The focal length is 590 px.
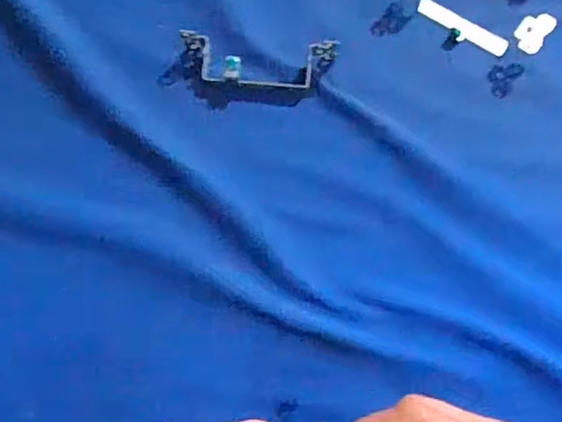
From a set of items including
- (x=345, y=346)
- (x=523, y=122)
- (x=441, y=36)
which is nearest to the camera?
(x=345, y=346)

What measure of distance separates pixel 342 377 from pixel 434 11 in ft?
0.881

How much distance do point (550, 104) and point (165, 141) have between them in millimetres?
251

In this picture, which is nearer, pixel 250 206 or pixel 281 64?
pixel 250 206

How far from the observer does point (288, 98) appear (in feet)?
1.294

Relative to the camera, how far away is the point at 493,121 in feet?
1.258

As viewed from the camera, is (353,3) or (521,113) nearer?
(521,113)

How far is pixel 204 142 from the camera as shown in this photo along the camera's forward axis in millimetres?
372

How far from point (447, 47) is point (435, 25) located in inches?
0.78

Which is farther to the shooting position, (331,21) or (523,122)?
(331,21)

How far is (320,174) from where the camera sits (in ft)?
1.217

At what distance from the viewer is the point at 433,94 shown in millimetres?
398

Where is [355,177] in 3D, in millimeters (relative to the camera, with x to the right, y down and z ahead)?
(47, -21, 370)

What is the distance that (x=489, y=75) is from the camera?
15.93 inches

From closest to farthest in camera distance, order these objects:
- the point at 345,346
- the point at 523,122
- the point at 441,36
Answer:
the point at 345,346, the point at 523,122, the point at 441,36

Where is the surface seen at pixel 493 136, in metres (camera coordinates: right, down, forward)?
(0.135, -0.047, 0.375)

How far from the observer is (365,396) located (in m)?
0.323

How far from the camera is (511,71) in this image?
15.93 inches

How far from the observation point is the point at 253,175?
365 millimetres

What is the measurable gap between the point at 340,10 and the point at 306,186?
0.480 feet

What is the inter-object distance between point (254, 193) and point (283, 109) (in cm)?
6.7

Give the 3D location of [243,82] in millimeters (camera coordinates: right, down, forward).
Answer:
(-25, -86, 393)

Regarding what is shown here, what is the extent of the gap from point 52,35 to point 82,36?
0.80 inches
